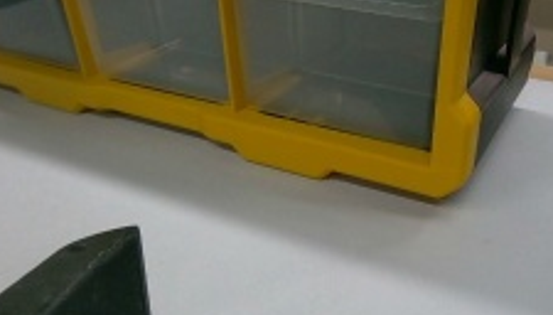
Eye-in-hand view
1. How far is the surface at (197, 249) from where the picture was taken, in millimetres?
about 242 mm
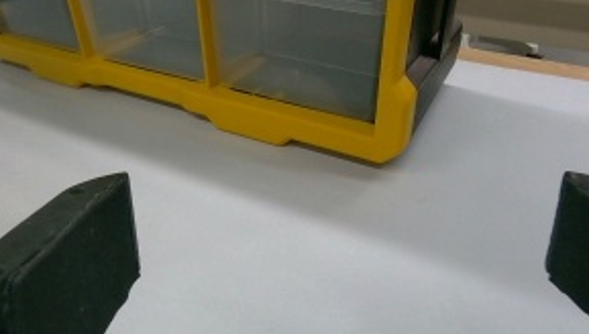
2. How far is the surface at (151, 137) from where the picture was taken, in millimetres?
about 292 mm
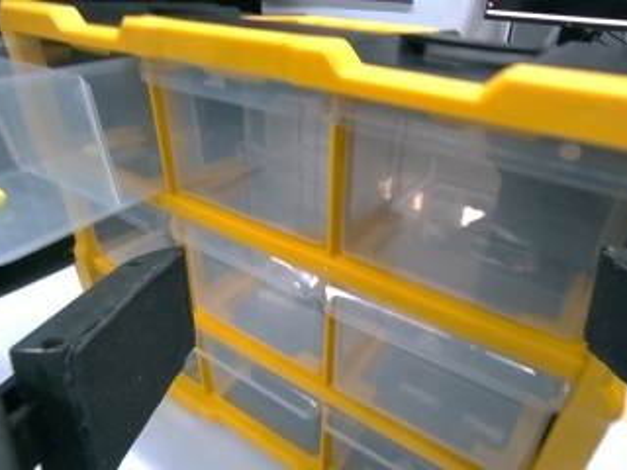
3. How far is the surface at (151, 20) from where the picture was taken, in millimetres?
about 220 mm
